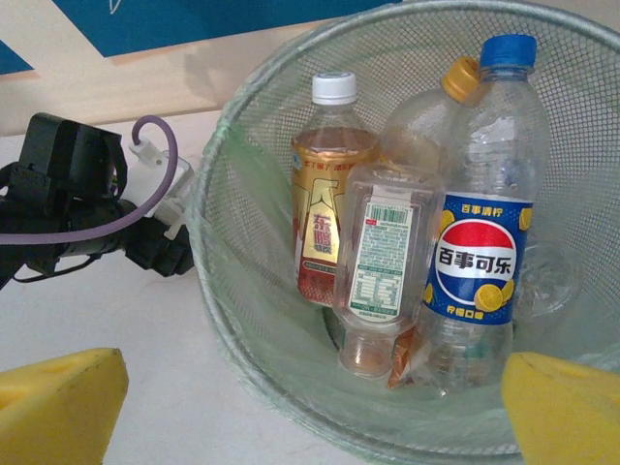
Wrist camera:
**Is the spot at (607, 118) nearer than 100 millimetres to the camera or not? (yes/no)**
No.

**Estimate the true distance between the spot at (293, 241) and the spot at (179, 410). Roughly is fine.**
That's roughly 283 millimetres.

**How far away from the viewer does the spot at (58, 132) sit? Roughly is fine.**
The spot at (58, 132) sits about 304 millimetres away.

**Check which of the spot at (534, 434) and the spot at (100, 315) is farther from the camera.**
The spot at (100, 315), I'd say.

